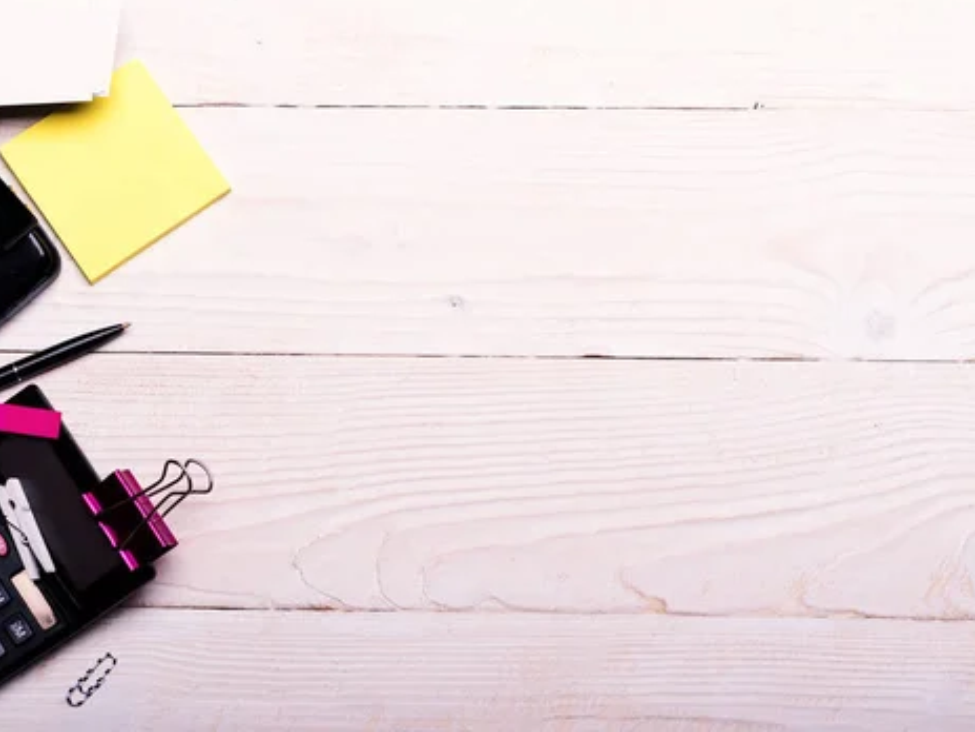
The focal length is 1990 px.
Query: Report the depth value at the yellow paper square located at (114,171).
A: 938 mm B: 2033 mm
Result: A
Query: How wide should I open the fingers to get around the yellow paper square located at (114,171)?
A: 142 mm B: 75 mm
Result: B
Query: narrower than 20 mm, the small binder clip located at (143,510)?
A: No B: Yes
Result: A
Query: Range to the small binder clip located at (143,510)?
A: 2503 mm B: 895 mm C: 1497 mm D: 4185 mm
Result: B
